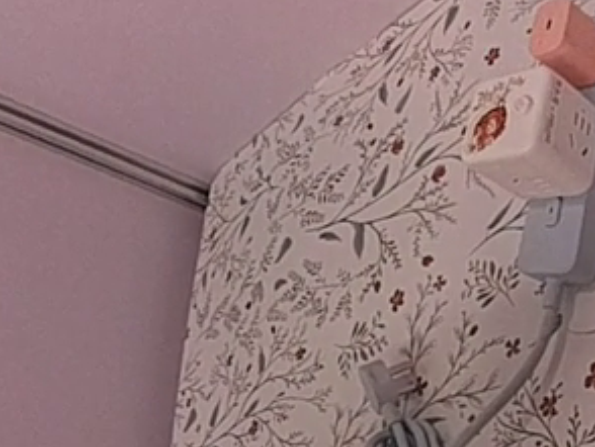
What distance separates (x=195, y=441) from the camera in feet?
2.383

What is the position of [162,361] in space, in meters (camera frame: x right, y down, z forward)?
(-0.176, 0.173, 0.871)

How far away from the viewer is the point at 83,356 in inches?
31.93

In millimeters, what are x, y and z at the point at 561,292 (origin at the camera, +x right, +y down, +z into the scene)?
(156, 39, 387)

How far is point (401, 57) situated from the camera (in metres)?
0.659

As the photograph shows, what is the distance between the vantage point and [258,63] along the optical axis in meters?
0.784

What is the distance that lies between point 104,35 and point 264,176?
254mm

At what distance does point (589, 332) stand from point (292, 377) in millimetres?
308

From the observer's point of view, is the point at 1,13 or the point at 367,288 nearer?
the point at 367,288

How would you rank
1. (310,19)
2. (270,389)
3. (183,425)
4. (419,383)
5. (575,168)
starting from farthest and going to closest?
(183,425)
(310,19)
(270,389)
(419,383)
(575,168)

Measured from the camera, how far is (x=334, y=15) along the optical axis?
2.318 ft

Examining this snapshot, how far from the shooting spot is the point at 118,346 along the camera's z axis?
0.845 meters

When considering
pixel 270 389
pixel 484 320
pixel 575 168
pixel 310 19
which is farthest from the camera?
pixel 310 19

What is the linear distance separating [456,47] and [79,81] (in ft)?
1.564

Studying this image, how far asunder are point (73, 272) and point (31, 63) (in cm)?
26.5

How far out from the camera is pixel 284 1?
69.7 cm

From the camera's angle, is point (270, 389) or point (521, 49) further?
point (270, 389)

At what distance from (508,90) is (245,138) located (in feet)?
1.859

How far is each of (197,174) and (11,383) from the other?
15.46 inches

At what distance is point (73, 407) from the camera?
2.546 ft

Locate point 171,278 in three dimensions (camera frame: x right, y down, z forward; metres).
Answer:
(-0.172, 0.071, 0.929)

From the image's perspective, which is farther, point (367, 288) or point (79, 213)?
point (79, 213)

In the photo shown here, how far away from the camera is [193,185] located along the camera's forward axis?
986mm
